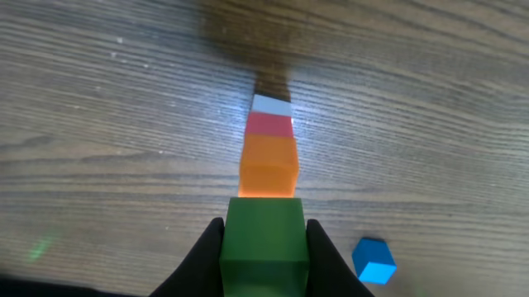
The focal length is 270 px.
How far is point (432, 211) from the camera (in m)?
0.227
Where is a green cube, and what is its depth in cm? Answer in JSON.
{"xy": [264, 235], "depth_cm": 8.3}
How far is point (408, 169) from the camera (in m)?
0.206
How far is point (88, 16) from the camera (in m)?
0.158
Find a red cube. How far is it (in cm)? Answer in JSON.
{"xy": [270, 124], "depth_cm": 14.8}
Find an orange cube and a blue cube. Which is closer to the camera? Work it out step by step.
Orange cube: at (268, 168), depth ≈ 11.9 cm
Blue cube: at (374, 260), depth ≈ 22.8 cm
Depths: 11.9 < 22.8
Answer: orange cube
